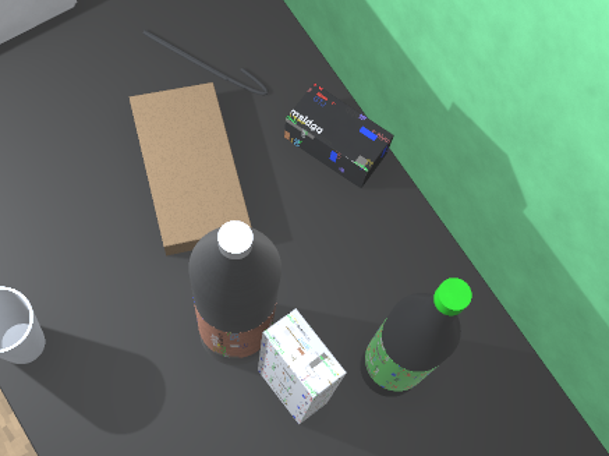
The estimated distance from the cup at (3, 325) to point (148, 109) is 326 mm.
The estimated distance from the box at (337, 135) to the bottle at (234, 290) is 367 mm.
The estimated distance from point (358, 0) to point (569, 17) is 476 mm.
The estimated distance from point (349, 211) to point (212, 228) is 185 mm.
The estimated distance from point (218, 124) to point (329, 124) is 144 mm.
